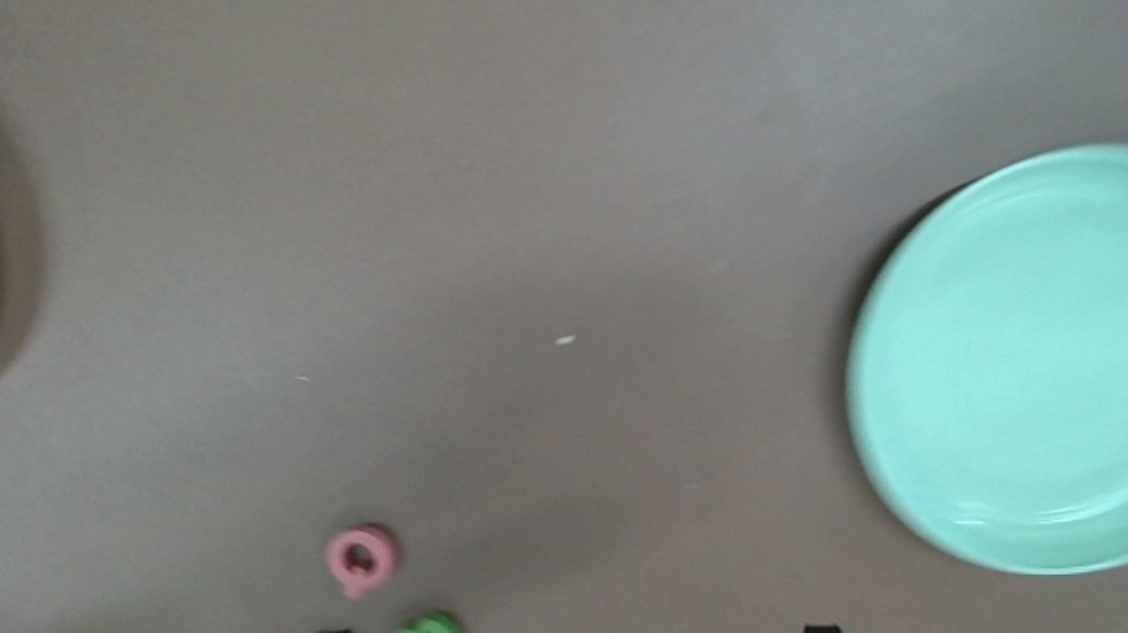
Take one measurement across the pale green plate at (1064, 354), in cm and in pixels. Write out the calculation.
Real size ≈ 19.9 cm
Opposite edges: (1048, 153), (1048, 573)
Size in the image = 573 - 153 = 420 px
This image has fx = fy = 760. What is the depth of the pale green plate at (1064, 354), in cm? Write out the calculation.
Depth = focal length * real size / size in the image = 760 * 19.9 / 420 = 36.0 cm
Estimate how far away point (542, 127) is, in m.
0.351
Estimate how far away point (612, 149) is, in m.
0.352
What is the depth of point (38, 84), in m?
0.354
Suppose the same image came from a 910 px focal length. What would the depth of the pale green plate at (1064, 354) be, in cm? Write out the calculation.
Depth = focal length * real size / size in the image = 910 * 19.9 / 420 = 43.1 cm
